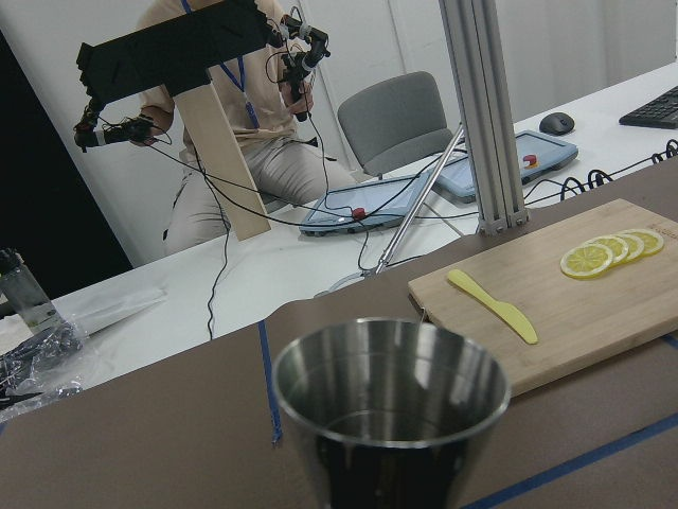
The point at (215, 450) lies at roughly 0.540 m from the camera.
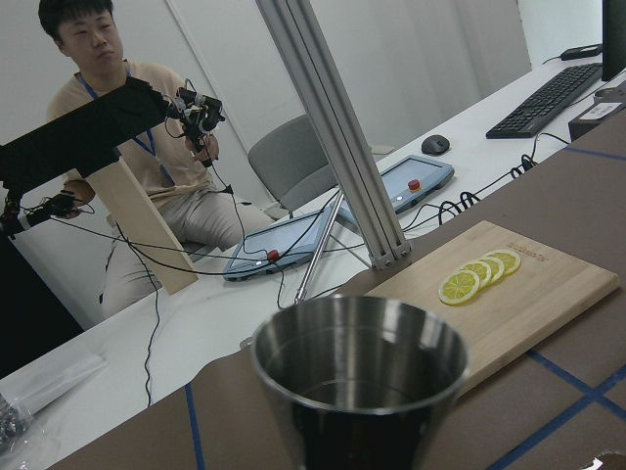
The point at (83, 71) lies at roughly 1.489 m from the camera.
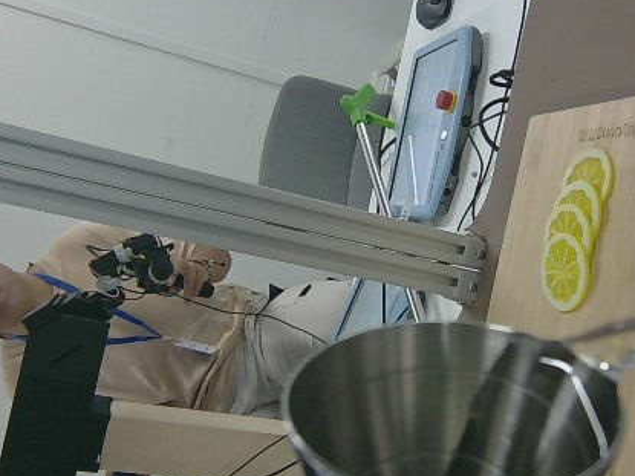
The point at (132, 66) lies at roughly 2.506 m from the camera.
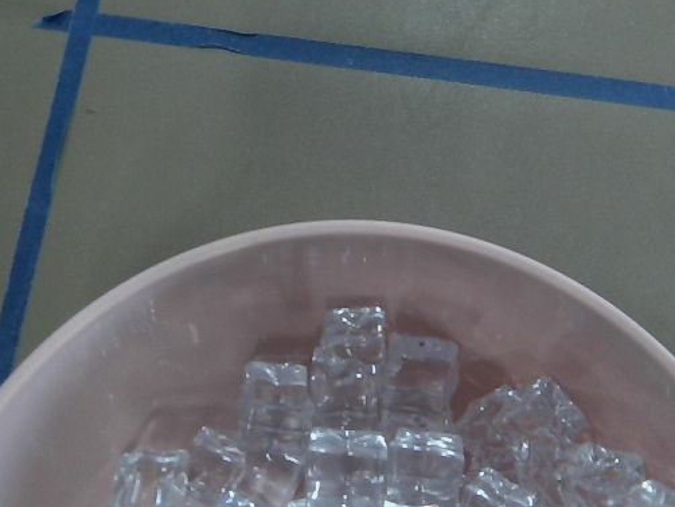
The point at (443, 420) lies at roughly 0.201 m from the camera.
